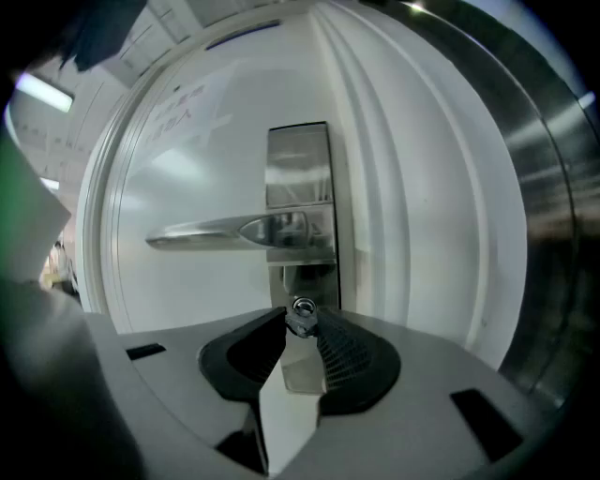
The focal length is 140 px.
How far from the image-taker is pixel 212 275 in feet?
0.493

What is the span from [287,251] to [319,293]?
0.157ft

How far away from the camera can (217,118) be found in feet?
0.521

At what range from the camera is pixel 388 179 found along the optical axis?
96 mm

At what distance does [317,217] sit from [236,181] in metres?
0.102

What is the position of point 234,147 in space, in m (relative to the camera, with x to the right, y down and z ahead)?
(-0.084, -0.116, 0.151)

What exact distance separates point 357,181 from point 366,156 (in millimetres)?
23

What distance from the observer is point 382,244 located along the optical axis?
0.321 ft

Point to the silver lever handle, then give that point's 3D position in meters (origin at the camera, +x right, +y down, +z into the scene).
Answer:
[215, 230], at (-0.050, -0.005, 0.075)

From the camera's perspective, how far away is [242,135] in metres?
0.150

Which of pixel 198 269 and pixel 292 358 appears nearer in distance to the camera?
pixel 292 358

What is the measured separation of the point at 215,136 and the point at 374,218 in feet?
0.750

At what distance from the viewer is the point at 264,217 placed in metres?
0.074

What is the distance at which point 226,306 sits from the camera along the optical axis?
0.146 metres

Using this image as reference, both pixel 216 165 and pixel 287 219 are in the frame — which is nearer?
pixel 287 219

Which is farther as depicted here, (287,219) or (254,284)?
(254,284)

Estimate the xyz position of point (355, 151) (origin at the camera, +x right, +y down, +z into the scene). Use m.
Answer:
(0.049, -0.079, 0.111)

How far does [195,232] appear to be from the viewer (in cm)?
7.7

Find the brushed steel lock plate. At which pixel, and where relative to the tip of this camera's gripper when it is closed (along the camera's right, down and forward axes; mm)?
(300, 168), offset (6, -124, 27)

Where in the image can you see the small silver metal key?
(300,317)
